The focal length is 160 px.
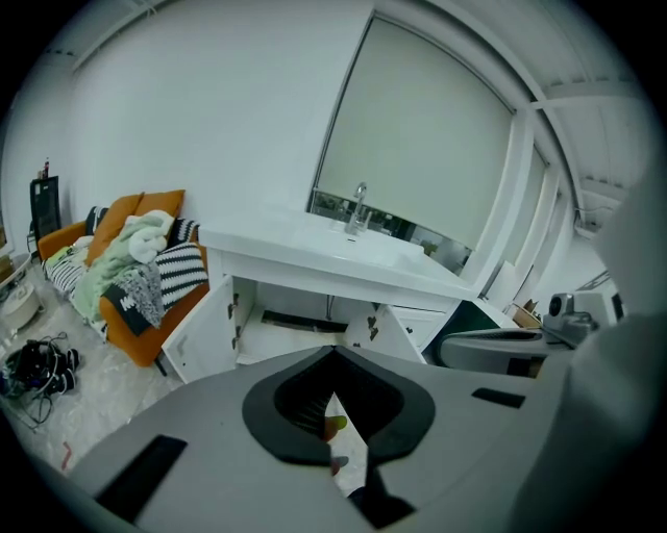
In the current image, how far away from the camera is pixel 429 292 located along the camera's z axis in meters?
0.489

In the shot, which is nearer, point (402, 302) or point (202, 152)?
point (402, 302)

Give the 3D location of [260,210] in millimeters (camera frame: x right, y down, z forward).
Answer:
(-400, -315, 799)

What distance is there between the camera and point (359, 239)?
80.8 centimetres

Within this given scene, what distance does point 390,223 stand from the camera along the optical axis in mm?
1169

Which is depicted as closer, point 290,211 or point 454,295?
point 454,295

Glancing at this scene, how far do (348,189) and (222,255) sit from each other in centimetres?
84.4

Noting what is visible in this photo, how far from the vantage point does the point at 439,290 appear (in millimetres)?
493

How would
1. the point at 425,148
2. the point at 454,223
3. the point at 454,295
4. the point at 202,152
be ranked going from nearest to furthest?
the point at 454,295 → the point at 202,152 → the point at 425,148 → the point at 454,223

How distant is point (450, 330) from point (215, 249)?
1456mm

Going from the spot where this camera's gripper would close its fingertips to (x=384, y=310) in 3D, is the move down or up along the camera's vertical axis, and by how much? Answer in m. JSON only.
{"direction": "down", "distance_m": 0.109}

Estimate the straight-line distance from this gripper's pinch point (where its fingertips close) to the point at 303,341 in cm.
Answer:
80.0

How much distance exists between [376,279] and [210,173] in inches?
39.97

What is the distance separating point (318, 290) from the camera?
486mm

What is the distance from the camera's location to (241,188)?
2.416 ft

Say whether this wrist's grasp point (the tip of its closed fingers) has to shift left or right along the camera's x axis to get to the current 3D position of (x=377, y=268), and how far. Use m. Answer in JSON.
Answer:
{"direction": "right", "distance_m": 0.118}

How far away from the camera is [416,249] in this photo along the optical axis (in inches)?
36.33

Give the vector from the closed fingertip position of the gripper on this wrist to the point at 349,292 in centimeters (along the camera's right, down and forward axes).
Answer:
(4.7, 2.5, 38.9)

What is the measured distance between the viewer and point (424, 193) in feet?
3.256

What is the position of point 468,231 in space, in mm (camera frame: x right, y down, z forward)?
(1238, -329, 1154)

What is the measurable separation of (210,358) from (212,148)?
100.8 cm

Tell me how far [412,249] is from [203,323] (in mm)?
1041

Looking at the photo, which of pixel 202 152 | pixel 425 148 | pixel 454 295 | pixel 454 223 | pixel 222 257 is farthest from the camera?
pixel 454 223

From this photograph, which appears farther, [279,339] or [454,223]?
[454,223]

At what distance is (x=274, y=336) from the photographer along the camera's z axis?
0.779m

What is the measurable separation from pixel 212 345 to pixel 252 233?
0.347 m

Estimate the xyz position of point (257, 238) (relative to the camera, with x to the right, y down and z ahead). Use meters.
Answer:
(-0.184, -0.071, 0.365)
